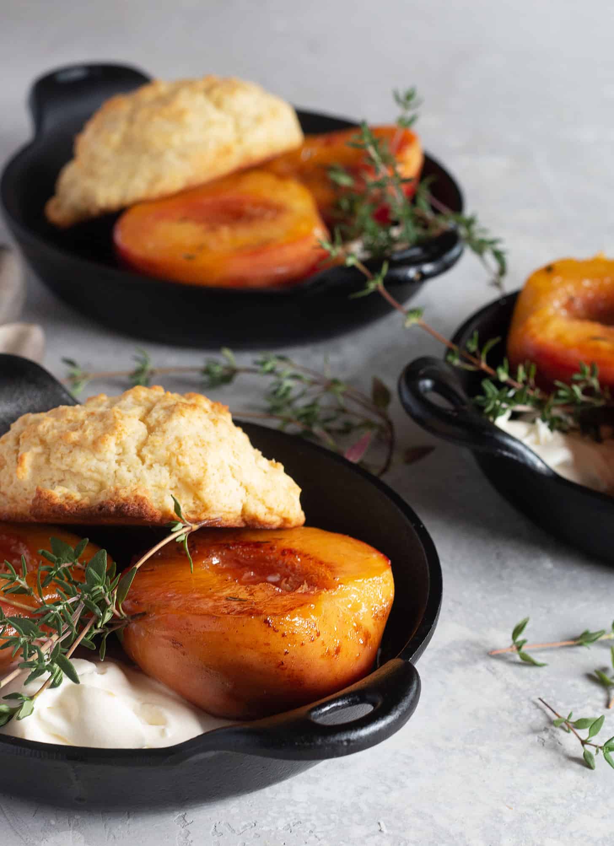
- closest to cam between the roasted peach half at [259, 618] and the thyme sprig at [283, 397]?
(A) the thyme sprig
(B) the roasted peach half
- (B) the roasted peach half
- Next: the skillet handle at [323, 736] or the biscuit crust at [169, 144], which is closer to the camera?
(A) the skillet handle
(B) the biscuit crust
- (A) the skillet handle
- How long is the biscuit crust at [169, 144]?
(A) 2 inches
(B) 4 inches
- (B) 4 inches
